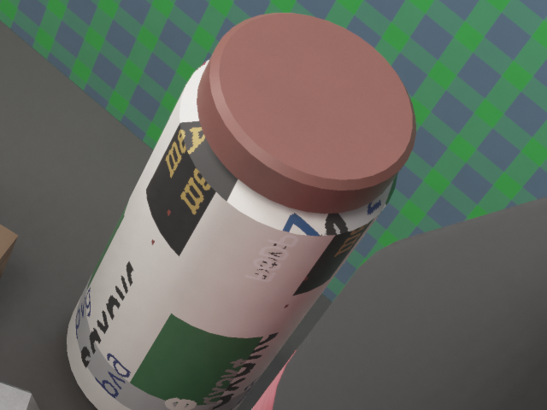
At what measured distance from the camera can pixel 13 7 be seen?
1095 mm

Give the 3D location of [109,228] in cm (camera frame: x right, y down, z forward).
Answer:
(-5.9, 0.8, 54.6)

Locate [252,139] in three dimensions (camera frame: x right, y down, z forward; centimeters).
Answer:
(-0.5, -1.7, 38.9)

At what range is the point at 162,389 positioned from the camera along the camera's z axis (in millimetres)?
473

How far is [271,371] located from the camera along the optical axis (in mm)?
536

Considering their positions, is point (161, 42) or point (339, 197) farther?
point (161, 42)

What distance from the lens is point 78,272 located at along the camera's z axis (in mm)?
530

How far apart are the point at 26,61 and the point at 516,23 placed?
1.186 feet

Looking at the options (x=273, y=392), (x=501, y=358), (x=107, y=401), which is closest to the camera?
(x=501, y=358)

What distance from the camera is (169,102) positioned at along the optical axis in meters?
1.056

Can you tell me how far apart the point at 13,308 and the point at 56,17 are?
0.589m

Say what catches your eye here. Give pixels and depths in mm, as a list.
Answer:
- jar (241, 215): 401 mm

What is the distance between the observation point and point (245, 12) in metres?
0.965

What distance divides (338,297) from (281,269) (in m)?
0.089

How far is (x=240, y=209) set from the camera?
400 millimetres

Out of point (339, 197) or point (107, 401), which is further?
point (107, 401)

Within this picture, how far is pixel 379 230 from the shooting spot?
3.301 feet
